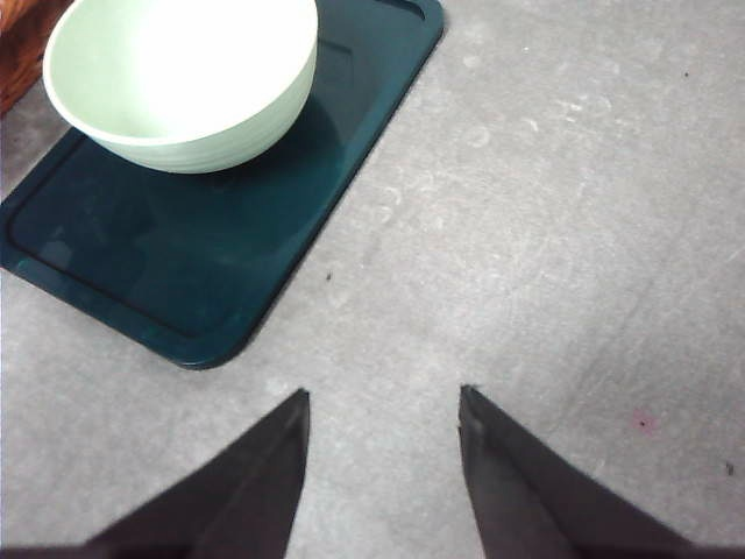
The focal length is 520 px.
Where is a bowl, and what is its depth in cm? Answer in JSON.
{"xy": [184, 86], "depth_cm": 30.1}
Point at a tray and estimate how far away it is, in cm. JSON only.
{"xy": [179, 261], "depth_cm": 27.1}
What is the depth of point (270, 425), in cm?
10.3
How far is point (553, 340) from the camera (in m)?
0.25
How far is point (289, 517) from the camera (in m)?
0.10
